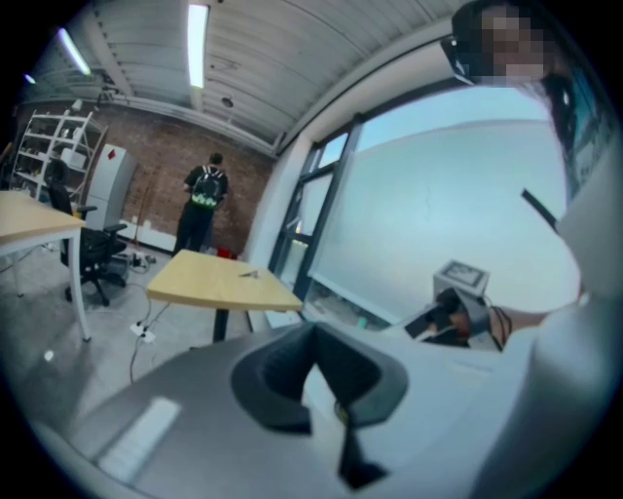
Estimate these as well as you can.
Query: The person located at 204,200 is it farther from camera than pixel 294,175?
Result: No
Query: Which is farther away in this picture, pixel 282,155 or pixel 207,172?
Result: pixel 282,155
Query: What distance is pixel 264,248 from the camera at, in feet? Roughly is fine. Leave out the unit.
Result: 7
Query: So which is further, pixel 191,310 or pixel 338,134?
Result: pixel 338,134
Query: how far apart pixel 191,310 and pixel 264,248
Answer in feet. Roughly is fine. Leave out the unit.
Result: 4
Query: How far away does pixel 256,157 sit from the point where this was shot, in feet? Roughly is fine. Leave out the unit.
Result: 10
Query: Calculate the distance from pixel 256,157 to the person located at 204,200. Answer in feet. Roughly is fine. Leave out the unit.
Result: 6
